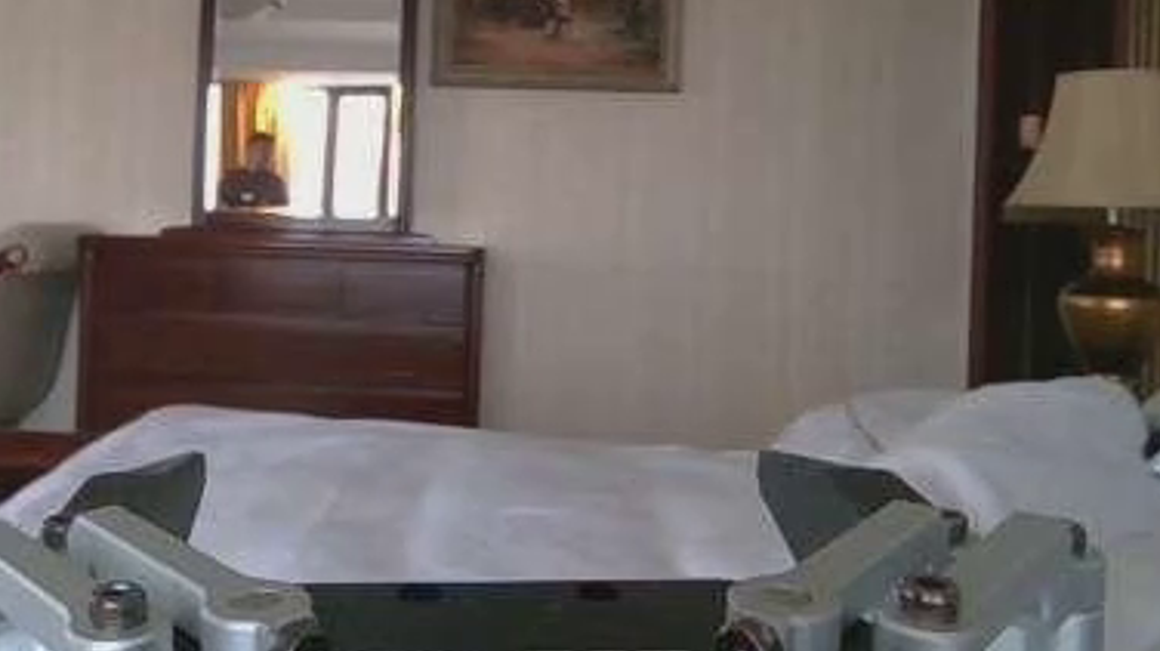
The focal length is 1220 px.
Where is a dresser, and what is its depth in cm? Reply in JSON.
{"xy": [232, 319], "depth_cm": 347.3}
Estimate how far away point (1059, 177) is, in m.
2.57
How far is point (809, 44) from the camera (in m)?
3.89
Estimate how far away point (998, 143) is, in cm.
370.7
